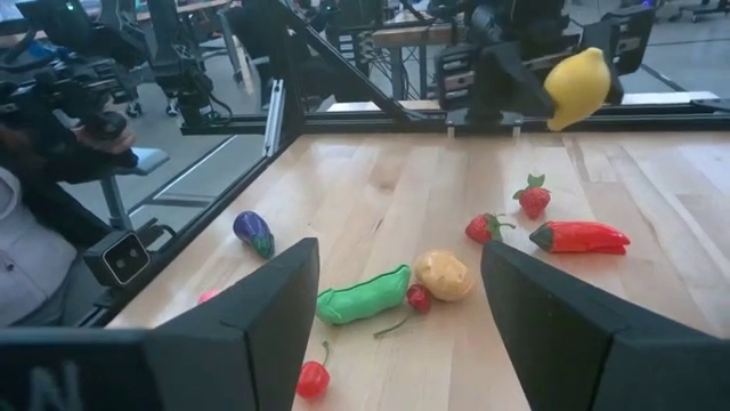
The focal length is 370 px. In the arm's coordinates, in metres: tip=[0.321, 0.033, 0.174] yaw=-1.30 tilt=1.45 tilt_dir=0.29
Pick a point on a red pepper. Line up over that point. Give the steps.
Red pepper: pixel (582, 235)
Going straight down, the gripper lands: below the image
Gap right in the image ~ 0.186 m
Gap up in the image ~ 0.212 m
Image right, in the arm's axes = (cos(yaw), sin(yaw)) = (cos(-1.30), sin(-1.30)) = (0.267, -0.964)
Image up, in the arm's axes = (-sin(yaw), cos(yaw)) = (0.964, 0.267)
Move = gap right * image right + gap up * image up = 0.186 * (0.267, -0.964) + 0.212 * (0.964, 0.267) = (0.254, -0.123) m
Goal = tip + move = (0.321, 0.033) + (0.254, -0.123) = (0.575, -0.090) m
Distance to move = sqrt(0.254**2 + (-0.123)**2) = 0.282 m
Lined up before the move (within 0.02 m)? 0.282 >= 0.02, so no
